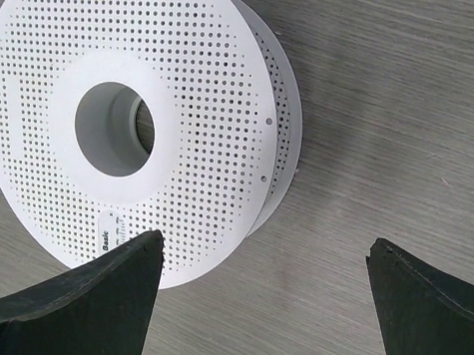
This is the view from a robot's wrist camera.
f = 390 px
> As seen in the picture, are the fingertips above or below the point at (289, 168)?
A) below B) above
A
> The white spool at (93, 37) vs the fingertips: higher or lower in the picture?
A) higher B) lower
A
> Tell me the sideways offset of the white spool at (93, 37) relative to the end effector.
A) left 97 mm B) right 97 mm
A
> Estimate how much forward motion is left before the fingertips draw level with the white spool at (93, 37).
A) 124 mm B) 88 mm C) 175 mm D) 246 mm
A
